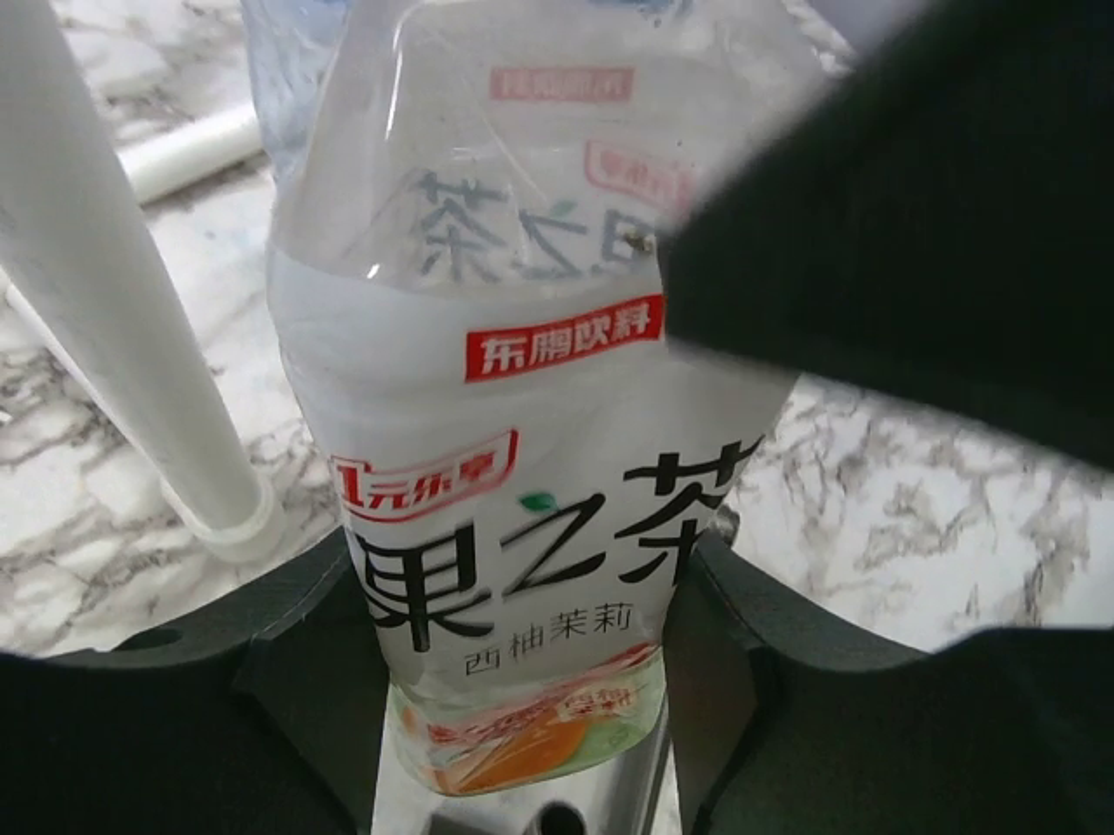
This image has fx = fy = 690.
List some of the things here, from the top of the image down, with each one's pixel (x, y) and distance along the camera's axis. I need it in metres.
- white metal pipe: [157, 167]; 0.344 m
- white metal pipe: [75, 240]; 0.113 m

